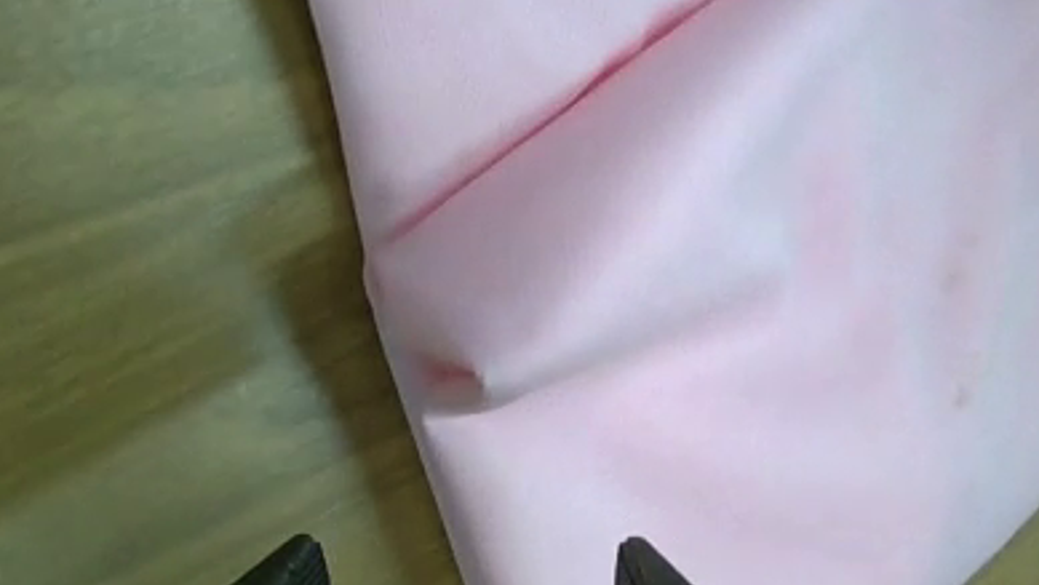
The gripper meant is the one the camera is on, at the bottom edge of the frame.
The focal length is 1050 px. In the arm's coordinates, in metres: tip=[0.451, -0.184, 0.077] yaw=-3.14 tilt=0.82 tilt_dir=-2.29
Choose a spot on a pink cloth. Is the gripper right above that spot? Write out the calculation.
Pink cloth: at (765, 148)
Spot straight below the gripper: (296, 457)
Offset right in the image ≈ 0.082 m
Offset up in the image ≈ 0.054 m
Image right, in the arm's axes = (cos(yaw), sin(yaw)) = (cos(-3.14), sin(-3.14)) = (-1.000, -0.002)
Image up, in the arm's axes = (-sin(yaw), cos(yaw)) = (0.002, -1.000)
Move = offset right * image right + offset up * image up = 0.082 * (-1.000, -0.002) + 0.054 * (0.002, -1.000) = (-0.082, -0.054) m
New position = tip + move = (0.451, -0.184) + (-0.082, -0.054) = (0.369, -0.238) m
Distance to move = sqrt((-0.082)^2 + (-0.054)^2) = 0.098 m
Lined up (within 0.02 m)? 0.098 >= 0.02, so no
